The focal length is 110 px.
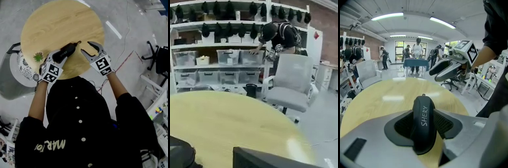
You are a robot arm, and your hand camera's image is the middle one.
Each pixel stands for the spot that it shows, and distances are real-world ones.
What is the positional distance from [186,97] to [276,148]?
1.305 feet

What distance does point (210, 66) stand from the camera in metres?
2.065

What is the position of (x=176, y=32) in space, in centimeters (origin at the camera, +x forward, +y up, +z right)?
(206.6, 134.4, -176.1)

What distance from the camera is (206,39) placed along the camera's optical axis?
6.353ft

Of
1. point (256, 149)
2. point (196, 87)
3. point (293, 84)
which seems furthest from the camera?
point (196, 87)

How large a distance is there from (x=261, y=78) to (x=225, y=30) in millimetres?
1377

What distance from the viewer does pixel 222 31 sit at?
1990mm

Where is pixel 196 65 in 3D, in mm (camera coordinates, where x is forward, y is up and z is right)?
(1975, 399, -1115)

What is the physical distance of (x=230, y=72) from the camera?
2.251 meters

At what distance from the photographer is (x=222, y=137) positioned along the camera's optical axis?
9.58 inches

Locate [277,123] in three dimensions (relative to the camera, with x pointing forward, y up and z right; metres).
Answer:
(0.341, -0.119, 0.076)

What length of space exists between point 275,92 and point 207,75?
4.691 feet

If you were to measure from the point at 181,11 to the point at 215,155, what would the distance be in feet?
7.923

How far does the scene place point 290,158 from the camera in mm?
226

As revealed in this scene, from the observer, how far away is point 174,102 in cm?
34.8

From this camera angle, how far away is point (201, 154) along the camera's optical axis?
0.183 metres

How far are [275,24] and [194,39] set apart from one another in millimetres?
1698

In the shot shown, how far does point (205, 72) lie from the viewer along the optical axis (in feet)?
6.832

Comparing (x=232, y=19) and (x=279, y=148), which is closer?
(x=279, y=148)

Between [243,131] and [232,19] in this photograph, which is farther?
[232,19]

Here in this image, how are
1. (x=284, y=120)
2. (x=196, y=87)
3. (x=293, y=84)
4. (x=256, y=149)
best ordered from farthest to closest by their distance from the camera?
(x=196, y=87)
(x=293, y=84)
(x=284, y=120)
(x=256, y=149)

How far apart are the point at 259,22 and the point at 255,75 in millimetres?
1104

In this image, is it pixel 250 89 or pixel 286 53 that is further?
pixel 250 89
